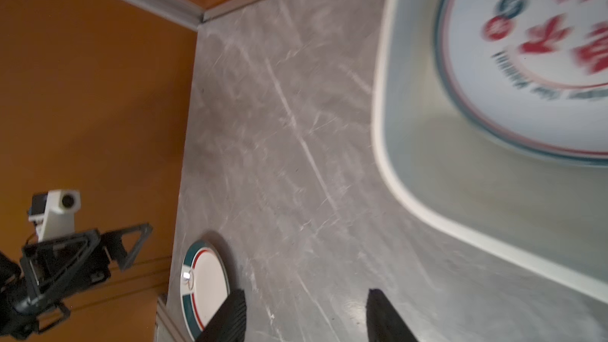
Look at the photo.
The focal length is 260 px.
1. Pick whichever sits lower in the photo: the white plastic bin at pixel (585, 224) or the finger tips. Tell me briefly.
The finger tips are lower in the photo.
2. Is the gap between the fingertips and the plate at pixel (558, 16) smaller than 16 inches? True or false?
True
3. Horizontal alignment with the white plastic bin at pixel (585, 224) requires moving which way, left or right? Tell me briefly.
I'd say right.
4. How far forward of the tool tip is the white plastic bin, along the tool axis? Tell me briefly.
About 3 inches, forward only.
